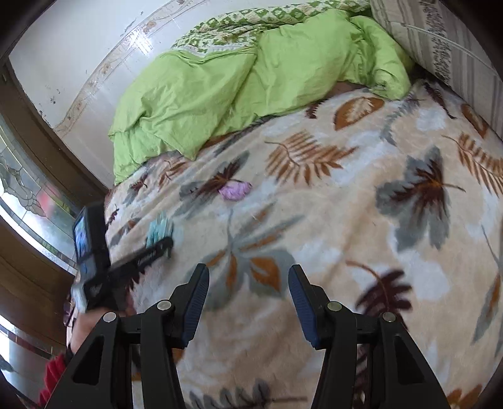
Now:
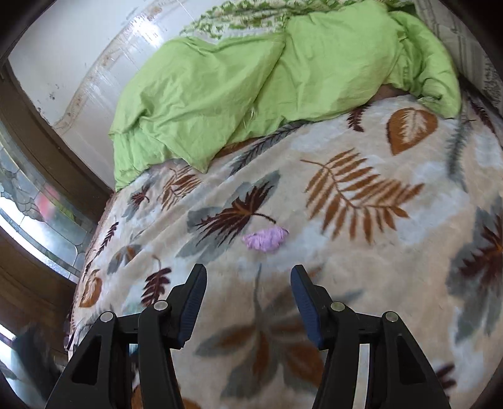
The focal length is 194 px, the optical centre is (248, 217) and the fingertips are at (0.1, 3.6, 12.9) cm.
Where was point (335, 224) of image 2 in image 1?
[285, 177]
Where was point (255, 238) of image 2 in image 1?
[227, 190]
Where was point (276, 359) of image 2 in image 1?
[242, 271]
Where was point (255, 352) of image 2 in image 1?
[227, 269]
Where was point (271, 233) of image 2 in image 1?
[239, 186]
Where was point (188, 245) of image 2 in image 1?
[180, 208]
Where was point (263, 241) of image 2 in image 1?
[233, 191]
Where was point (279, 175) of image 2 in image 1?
[248, 154]
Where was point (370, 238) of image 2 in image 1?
[309, 182]
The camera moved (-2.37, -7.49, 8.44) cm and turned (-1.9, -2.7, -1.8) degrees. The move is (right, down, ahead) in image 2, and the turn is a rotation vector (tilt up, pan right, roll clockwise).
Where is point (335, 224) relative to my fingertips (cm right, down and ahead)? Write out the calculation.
In image 1: (285, 177)
Lens distortion: small
Without the rotation = (285, 177) rotated by (1.9, 2.7, 1.8) degrees = (296, 171)
Shift in y = 171 − 224 = -53 px
Pixels from centre = 171 − 217 = -46 px
Depth = (focal length × move down − pixels from centre × move ahead) ÷ shift = (194 × (-7.49) − (-46) × 8.44) ÷ (-53) = (-1453.06 − (-388.24)) ÷ (-53) = -1064.82 ÷ (-53) = 20.1 cm
Right of the camera ≈ 9.8 cm
Down from the camera ≈ 0.8 cm
From the fingertips = (right, down, depth) − fingertips = (9.8, 0.8, 20.1) − (0.1, 3.6, 12.9) = (9.7, -2.8, 7.2) cm
Would closing now pinch that exact spot? no
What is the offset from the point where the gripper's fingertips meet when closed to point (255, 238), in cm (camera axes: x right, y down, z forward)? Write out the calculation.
In image 1: (227, 190)
Lens distortion: small
Without the rotation = (227, 190) rotated by (1.9, 2.7, 1.8) degrees = (237, 183)
Shift in y = 183 − 238 = -55 px
Pixels from centre = 183 − 217 = -34 px
Depth = (focal length × move down − pixels from centre × move ahead) ÷ shift = (194 × (-7.49) − (-34) × 8.44) ÷ (-55) = (-1453.06 − (-286.96)) ÷ (-55) = -1166.1 ÷ (-55) = 21.2 cm
Right of the camera = (x − centre x) × depth ÷ focal length = (255 − 248) × 21.2 ÷ 194 = 0.8 cm
Down from the camera = (y − centre y) × depth ÷ focal length = (238 − 217) × 21.2 ÷ 194 = 2.3 cm
From the fingertips = (right, down, depth) − fingertips = (0.8, 2.3, 21.2) − (0.1, 3.6, 12.9) = (0.7, -1.3, 8.3) cm
Would closing now pinch that exact spot? no
